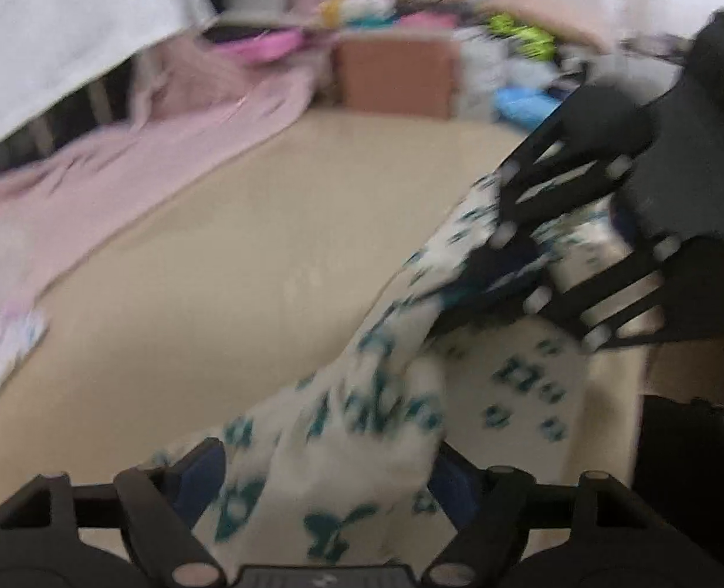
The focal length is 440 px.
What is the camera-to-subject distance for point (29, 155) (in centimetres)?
55.7

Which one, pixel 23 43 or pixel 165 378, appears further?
pixel 23 43

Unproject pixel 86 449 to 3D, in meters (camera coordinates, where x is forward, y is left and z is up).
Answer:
(0.211, 0.166, -0.090)

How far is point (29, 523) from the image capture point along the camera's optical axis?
0.059 meters

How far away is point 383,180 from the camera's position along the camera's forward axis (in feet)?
1.515

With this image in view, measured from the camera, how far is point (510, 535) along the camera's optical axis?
0.218 feet

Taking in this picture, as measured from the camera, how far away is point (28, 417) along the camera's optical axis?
0.753 feet

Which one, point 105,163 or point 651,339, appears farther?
point 105,163

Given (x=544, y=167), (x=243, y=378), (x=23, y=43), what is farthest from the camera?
(x=23, y=43)

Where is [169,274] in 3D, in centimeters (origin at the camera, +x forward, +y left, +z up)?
(34.8, 16.4, 1.9)

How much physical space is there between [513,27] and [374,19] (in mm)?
328

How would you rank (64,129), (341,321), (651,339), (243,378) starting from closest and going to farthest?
1. (651,339)
2. (243,378)
3. (341,321)
4. (64,129)

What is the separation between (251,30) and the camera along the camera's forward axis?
73.5cm

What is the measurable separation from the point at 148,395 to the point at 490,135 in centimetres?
54.7

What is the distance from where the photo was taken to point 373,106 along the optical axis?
0.672 m

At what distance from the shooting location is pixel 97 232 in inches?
16.08

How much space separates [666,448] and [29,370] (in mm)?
561

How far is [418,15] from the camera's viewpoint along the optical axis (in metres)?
0.606

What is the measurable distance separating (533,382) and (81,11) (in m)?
0.777

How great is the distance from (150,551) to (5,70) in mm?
719

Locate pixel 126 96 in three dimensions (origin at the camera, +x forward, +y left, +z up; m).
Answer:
(0.685, 0.439, 0.396)

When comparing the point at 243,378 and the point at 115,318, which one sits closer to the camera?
the point at 243,378

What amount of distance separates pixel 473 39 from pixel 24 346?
681mm
